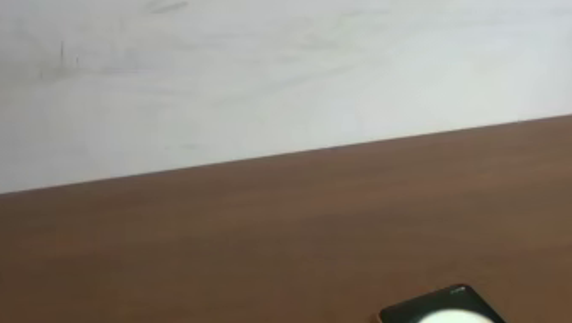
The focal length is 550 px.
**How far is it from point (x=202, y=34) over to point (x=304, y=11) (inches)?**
4.1 in.

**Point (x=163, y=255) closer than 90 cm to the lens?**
Yes.

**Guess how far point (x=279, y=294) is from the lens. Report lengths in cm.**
39.9 cm.

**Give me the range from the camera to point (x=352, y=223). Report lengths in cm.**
47.6 cm.

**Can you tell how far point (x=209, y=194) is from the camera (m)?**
0.563 m.

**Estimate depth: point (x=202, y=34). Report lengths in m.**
0.576 m.

